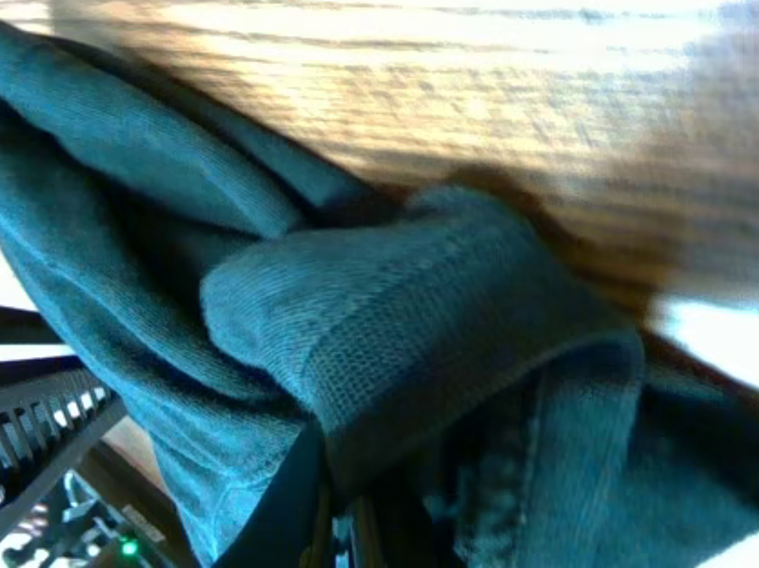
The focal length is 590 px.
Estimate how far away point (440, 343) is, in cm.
7.8
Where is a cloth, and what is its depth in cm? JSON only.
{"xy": [275, 298], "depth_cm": 9.3}
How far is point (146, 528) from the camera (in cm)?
38.7
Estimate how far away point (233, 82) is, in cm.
11.8
